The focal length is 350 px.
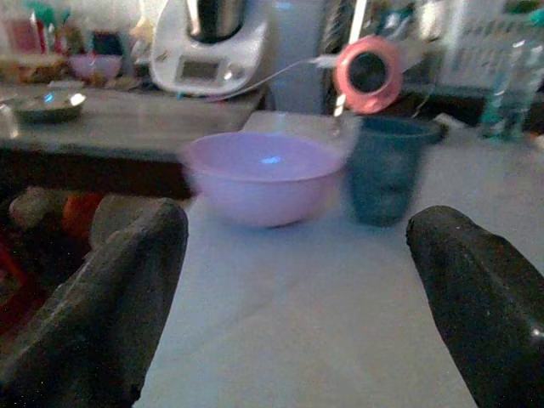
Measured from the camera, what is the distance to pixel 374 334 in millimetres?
202

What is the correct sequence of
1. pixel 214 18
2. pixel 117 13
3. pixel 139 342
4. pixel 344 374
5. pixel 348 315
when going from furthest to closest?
pixel 117 13 > pixel 214 18 > pixel 348 315 > pixel 344 374 > pixel 139 342

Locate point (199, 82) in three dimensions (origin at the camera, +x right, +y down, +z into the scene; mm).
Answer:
(-172, -275, 815)

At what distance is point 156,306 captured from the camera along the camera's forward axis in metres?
0.077

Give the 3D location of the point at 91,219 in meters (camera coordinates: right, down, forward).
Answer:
(-0.579, 0.063, 1.106)

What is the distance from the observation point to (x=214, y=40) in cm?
83.8

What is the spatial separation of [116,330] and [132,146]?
48.5cm

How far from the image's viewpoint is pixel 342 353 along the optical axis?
18.9 centimetres

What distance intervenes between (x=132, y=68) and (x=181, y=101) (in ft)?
1.087

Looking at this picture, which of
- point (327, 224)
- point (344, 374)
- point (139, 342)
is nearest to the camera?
point (139, 342)

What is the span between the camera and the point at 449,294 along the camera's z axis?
80 millimetres

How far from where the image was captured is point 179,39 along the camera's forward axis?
2.776 feet

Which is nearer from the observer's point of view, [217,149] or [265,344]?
[265,344]

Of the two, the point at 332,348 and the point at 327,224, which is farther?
the point at 327,224

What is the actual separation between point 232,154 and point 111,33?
0.917 meters

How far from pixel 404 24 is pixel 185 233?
84.5 cm

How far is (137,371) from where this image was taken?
6.9cm

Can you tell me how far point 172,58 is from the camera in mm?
836

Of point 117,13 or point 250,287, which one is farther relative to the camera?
point 117,13

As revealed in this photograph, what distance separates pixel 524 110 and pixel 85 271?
2.483ft

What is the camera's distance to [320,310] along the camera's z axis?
0.719 ft

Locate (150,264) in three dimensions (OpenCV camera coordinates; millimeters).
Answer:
(-26, 14, 74)
